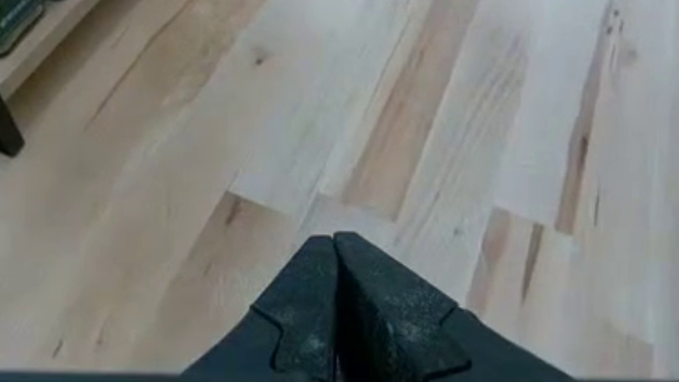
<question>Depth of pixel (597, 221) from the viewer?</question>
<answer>336 millimeters.</answer>
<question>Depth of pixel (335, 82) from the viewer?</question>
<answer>361 millimeters.</answer>
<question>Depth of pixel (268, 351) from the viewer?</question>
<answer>63 millimeters.</answer>
